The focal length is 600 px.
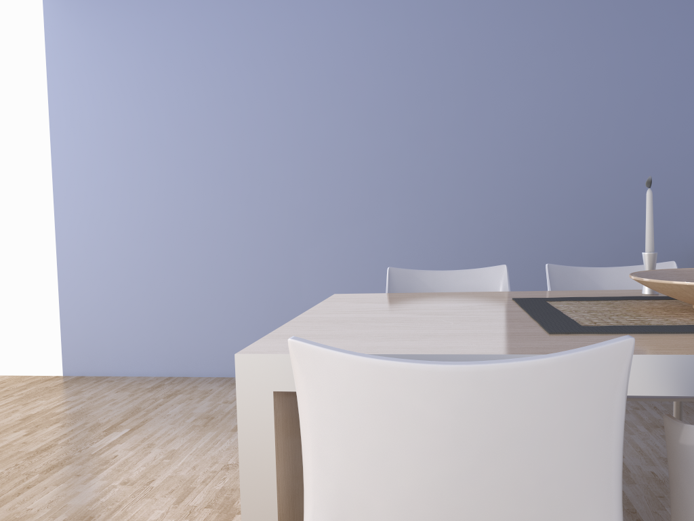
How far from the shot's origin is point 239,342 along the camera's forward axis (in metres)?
3.92

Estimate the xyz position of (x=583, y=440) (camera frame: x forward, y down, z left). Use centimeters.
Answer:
(74, 22, -29)

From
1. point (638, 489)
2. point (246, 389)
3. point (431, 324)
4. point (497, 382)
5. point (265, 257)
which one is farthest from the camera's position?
point (265, 257)

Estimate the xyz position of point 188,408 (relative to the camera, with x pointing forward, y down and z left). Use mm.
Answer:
(3269, 802, 864)

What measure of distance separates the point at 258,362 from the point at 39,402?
9.73ft

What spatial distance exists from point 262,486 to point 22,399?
10.1 feet

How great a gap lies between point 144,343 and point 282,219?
4.16ft

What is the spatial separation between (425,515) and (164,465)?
1.96m

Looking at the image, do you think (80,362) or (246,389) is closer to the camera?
(246,389)

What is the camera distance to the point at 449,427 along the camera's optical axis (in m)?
0.73

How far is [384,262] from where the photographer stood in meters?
3.74

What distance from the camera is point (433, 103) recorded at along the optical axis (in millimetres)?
3647

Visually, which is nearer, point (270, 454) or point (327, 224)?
point (270, 454)

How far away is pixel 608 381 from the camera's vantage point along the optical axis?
0.74 meters

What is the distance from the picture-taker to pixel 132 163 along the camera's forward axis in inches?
156

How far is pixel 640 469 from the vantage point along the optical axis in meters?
2.27

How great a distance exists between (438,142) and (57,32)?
2.63 m

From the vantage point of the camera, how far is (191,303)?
156 inches

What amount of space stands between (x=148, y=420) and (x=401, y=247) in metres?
1.75

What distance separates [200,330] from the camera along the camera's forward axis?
3.96m

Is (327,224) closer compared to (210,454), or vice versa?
(210,454)

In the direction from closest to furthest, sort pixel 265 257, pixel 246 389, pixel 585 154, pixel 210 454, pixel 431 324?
pixel 246 389 < pixel 431 324 < pixel 210 454 < pixel 585 154 < pixel 265 257

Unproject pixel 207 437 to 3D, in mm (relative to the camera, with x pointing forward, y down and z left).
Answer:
(2784, 818, 645)
